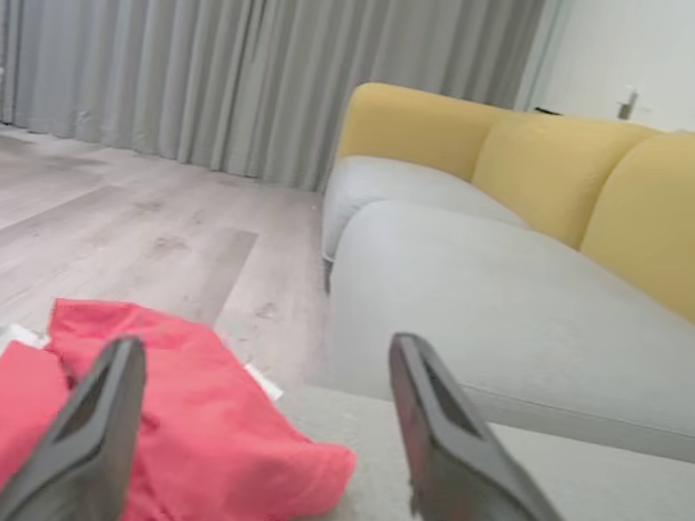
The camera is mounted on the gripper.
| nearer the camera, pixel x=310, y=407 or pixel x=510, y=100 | pixel x=310, y=407 |
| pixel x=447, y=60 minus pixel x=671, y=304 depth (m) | 2.32 |
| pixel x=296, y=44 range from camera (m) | 3.52 |
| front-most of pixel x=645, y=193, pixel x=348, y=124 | pixel x=645, y=193 |
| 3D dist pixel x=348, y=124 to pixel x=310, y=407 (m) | 2.57 |
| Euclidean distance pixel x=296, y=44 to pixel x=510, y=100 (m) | 1.21 |
